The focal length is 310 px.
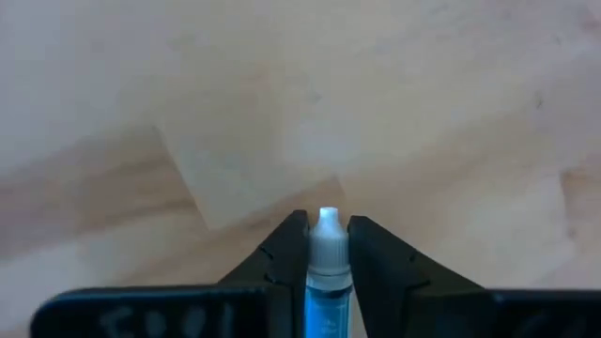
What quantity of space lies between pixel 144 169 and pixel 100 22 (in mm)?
48

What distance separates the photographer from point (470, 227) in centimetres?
14.1

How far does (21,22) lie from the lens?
3.56 inches

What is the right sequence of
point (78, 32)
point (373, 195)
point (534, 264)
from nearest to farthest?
1. point (78, 32)
2. point (373, 195)
3. point (534, 264)

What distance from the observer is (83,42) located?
0.094 m

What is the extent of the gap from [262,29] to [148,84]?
0.142ft

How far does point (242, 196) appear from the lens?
11.3 centimetres

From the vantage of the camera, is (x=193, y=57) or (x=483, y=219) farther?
(x=483, y=219)

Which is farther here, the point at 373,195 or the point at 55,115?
the point at 373,195

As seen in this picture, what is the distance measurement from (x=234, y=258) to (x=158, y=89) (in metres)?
0.066

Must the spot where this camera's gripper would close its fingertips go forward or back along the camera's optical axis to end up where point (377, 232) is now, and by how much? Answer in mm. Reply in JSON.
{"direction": "back", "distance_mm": 23}

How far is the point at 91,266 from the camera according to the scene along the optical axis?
0.341ft

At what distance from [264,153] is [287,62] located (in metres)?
0.034

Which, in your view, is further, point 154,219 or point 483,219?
point 483,219

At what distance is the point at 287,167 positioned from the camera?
0.380ft

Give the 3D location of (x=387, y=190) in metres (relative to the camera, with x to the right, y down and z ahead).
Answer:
(0.035, 0.008, 0.127)

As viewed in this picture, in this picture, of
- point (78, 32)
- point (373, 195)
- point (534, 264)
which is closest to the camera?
point (78, 32)

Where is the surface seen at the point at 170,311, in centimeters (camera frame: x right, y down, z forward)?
(-1.5, 1.6, 3.5)

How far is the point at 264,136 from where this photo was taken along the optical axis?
0.368 ft

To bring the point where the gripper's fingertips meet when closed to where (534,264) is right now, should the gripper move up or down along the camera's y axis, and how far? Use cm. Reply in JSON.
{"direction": "down", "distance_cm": 2.9}

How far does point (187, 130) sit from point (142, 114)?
1.5cm

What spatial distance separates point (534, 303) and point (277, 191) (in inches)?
3.51

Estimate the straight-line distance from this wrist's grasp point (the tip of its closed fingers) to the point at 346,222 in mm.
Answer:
17

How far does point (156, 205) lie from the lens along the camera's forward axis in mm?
106

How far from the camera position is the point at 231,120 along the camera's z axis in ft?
0.357

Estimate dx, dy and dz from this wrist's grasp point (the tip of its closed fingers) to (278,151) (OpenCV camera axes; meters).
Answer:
(-0.019, -0.027, 0.005)

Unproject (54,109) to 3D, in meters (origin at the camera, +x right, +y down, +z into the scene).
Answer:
(-0.079, -0.020, 0.095)
